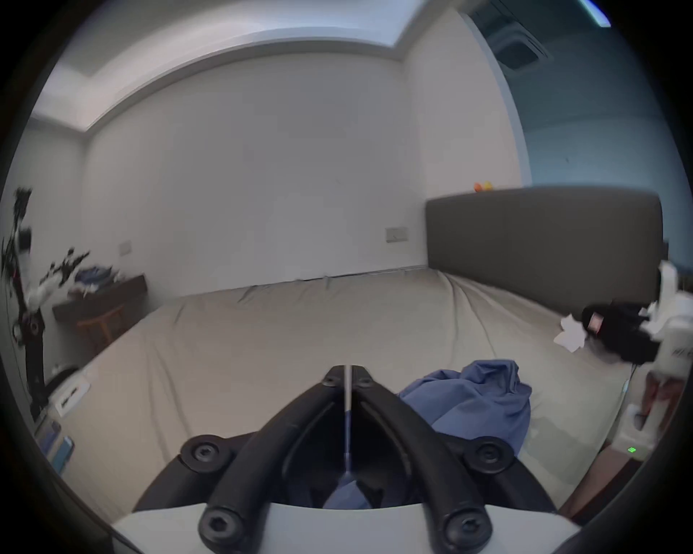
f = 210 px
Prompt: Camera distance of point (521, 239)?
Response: Around 0.694 meters

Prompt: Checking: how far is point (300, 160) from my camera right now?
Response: Around 1.200 meters

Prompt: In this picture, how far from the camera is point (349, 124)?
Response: Around 1.197 meters

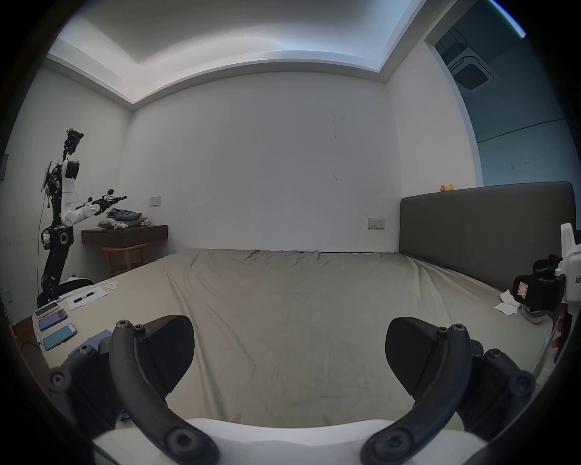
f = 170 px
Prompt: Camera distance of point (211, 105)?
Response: Around 1.316 meters

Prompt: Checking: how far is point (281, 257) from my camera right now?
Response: Around 1.262 meters

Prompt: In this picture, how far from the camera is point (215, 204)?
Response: Around 1.422 meters

